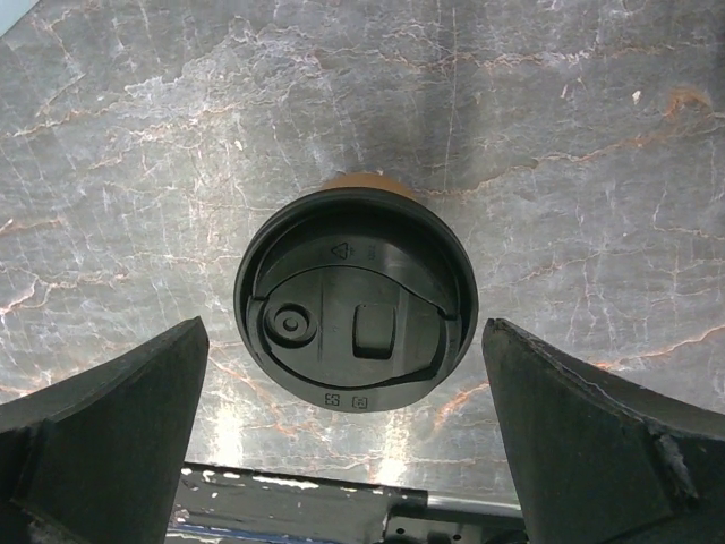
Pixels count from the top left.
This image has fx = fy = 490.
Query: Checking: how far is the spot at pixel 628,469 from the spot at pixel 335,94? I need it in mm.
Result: 203 mm
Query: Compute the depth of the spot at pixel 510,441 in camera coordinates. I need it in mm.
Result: 127 mm
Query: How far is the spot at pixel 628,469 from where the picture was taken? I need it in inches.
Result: 2.9 in
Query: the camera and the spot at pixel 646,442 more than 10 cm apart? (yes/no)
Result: no
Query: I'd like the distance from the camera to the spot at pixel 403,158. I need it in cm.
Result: 24.5 cm
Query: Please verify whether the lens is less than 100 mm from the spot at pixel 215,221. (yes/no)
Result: no
